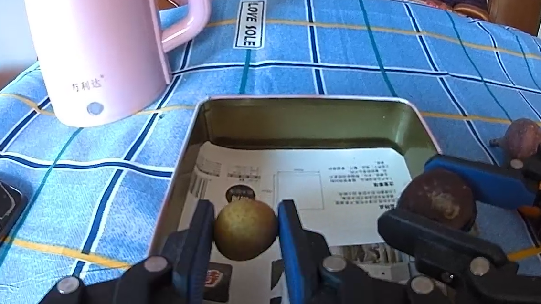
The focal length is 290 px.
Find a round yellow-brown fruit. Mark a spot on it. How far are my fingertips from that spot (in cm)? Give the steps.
Where the fingertips would meet: pixel (244, 211), depth: about 13.1 cm
Round yellow-brown fruit: pixel (247, 223), depth: about 10.5 cm
Forward = object depth - fingertip depth = 10.5 - 13.1 = -2.6 cm
Right of the fingertips: about 0.1 cm
Down from the fingertips: about -0.2 cm
Total distance = sqrt(forward^2 + right^2 + down^2) = sqrt((-2.6)^2 + 0.1^2 + (-0.2)^2) = 2.6 cm
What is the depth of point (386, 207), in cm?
16.9
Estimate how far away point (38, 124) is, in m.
0.254
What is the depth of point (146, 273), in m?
0.071
